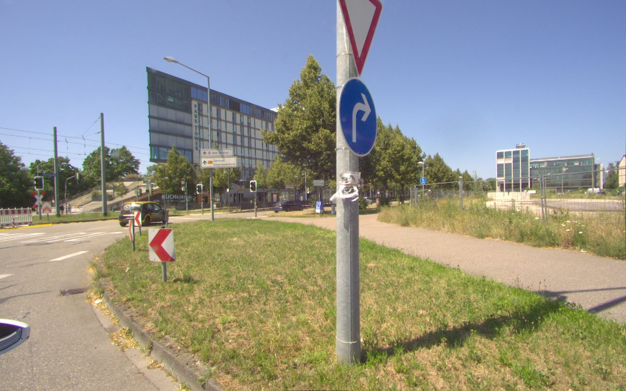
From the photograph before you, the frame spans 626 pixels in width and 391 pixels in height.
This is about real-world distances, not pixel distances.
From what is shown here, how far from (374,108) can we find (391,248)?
6.13 meters

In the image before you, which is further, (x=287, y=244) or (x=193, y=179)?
(x=193, y=179)

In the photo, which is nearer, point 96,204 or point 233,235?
point 233,235

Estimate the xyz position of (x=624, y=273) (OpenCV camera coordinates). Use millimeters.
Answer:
(5528, 1228, 5695)

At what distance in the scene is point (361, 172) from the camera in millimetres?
39703

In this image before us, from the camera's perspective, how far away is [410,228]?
14.7 m

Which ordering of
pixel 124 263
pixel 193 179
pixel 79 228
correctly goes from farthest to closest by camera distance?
pixel 193 179
pixel 79 228
pixel 124 263

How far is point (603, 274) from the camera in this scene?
568 centimetres

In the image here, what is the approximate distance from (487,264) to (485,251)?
155 cm

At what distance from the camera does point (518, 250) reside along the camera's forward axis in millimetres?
8255

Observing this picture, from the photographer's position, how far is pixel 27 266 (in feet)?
23.9

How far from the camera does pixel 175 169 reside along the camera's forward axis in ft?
188

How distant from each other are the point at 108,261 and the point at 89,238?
8153mm

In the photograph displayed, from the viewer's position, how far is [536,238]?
8727 mm

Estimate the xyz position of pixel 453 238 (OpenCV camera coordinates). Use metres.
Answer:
(4.66, 1.20, 10.66)

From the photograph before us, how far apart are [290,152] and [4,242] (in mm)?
20600

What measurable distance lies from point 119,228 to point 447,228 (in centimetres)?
1656

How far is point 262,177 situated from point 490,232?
171ft

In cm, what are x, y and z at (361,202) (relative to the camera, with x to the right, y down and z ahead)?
(596, 15, 4000)

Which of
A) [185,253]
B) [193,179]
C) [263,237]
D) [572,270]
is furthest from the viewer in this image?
[193,179]

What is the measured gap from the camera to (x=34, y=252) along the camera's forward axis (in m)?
9.27

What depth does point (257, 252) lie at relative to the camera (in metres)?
8.24

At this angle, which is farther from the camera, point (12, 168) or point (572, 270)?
point (12, 168)
